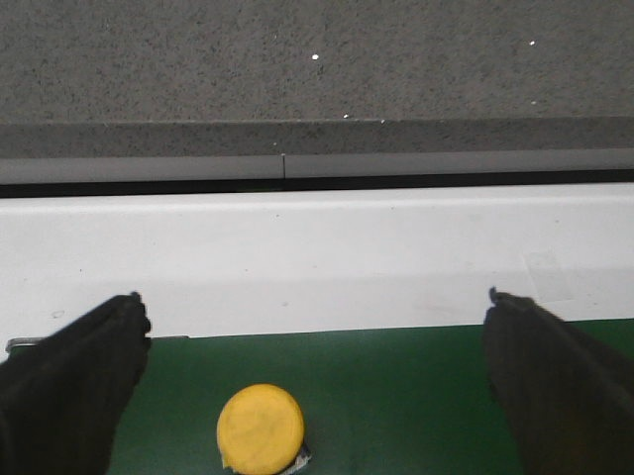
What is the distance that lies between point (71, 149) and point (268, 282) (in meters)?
0.19

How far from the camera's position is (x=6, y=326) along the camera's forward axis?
0.38 metres

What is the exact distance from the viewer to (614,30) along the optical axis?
463 millimetres

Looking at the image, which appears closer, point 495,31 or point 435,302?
point 435,302

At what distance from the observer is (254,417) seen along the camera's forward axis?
0.23 m

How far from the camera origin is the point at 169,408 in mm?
282

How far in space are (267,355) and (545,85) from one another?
318 millimetres

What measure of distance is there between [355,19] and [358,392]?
0.34 metres

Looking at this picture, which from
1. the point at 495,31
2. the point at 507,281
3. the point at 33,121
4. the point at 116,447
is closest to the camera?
the point at 116,447

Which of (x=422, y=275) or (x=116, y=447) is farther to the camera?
(x=422, y=275)

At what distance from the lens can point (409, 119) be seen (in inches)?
15.21

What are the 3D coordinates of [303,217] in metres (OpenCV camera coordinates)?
(-0.013, 0.002, 0.444)

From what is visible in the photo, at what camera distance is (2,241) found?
42.1 cm

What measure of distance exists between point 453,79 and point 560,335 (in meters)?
0.37

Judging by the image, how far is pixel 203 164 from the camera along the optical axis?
43.1 centimetres

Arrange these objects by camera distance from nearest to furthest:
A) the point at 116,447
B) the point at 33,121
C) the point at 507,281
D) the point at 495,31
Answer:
the point at 116,447, the point at 33,121, the point at 507,281, the point at 495,31

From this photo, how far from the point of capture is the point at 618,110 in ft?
1.30

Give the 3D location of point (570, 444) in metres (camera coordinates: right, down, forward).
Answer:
(0.038, 0.034, 0.073)

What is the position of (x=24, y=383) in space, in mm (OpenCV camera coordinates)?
(-38, 22, 64)

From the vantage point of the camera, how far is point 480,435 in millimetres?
277

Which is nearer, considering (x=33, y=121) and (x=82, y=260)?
(x=33, y=121)

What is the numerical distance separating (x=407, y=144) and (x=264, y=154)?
121 millimetres

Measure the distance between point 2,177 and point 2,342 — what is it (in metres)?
0.15
